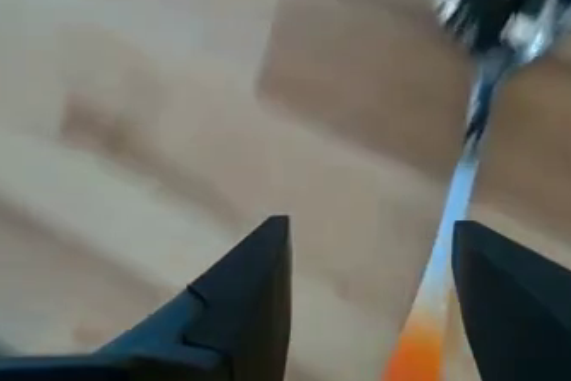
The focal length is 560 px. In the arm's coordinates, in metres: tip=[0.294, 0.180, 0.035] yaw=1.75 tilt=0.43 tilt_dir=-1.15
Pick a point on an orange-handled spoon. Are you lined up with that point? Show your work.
Orange-handled spoon: at (503, 26)
Going straight down, the gripper lands at: (439, 153)
Offset right in the picture ≈ 0.012 m
Offset up in the picture ≈ 0.035 m
Picture right, in the arm's axes = (cos(yaw), sin(yaw)) = (cos(1.75), sin(1.75)) = (-0.178, 0.984)
Picture up, in the arm's axes = (-sin(yaw), cos(yaw)) = (-0.984, -0.178)
Move = offset right * picture right + offset up * picture up = 0.012 * (-0.178, 0.984) + 0.035 * (-0.984, -0.178) = (-0.037, 0.006) m
Goal = tip + move = (0.294, 0.180) + (-0.037, 0.006) = (0.257, 0.186) m
Length of the move = sqrt((-0.037)^2 + 0.006^2) = 0.037 m
Lined up (within 0.02 m)? 0.037 >= 0.02, so no
